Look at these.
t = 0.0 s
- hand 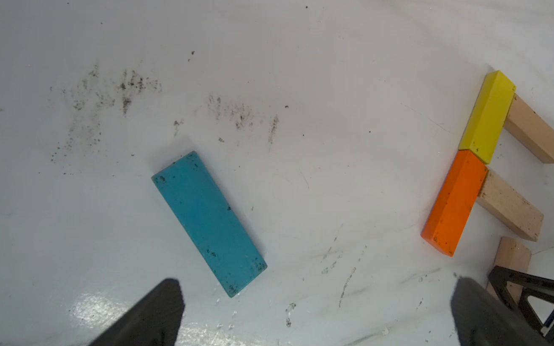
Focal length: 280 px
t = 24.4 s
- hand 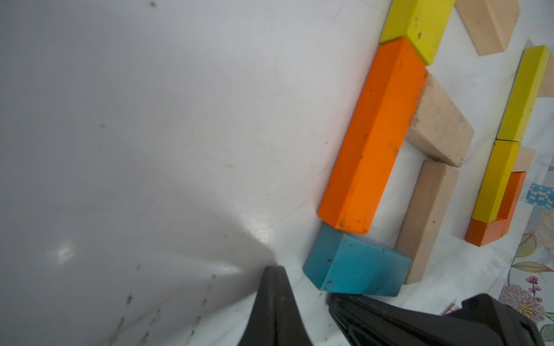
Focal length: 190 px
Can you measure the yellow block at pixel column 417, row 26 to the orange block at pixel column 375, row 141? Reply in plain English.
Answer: ~5.2 cm
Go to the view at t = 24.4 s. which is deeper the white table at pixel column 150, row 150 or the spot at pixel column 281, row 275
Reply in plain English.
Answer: The spot at pixel column 281, row 275.
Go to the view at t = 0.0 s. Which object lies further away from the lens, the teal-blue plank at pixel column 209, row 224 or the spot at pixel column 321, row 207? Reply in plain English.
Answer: I think the spot at pixel column 321, row 207.
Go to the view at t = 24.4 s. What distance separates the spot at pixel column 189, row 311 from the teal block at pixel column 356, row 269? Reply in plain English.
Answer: Close to 8.5 cm.
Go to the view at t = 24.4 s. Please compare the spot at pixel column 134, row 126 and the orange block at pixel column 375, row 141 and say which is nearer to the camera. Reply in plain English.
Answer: I'd say the spot at pixel column 134, row 126.
